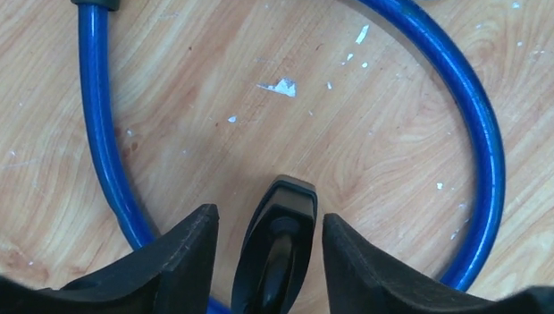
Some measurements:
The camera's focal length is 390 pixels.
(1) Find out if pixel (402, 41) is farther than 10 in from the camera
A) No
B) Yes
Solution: A) No
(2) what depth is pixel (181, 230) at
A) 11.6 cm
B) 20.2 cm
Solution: A) 11.6 cm
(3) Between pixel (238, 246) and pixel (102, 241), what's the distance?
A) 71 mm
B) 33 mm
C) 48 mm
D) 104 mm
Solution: A) 71 mm
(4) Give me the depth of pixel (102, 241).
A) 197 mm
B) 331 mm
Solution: A) 197 mm
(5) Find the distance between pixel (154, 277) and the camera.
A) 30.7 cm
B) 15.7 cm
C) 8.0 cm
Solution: C) 8.0 cm
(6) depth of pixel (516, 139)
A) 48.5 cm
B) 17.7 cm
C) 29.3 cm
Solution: B) 17.7 cm
